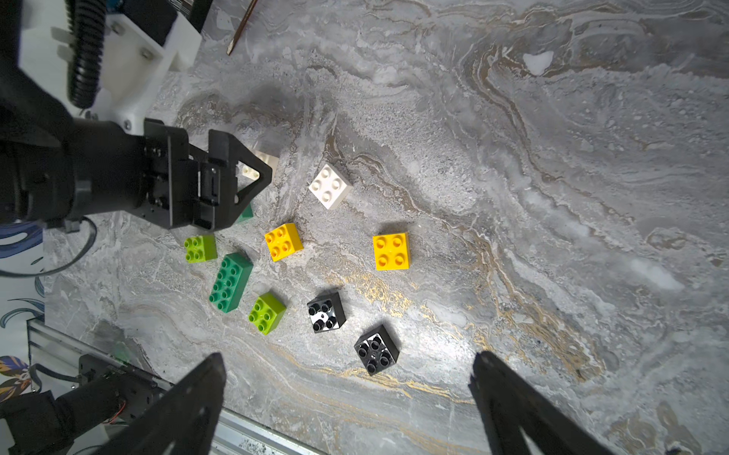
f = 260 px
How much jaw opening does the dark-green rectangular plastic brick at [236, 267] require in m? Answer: 0.035 m
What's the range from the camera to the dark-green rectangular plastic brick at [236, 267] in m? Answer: 0.309 m
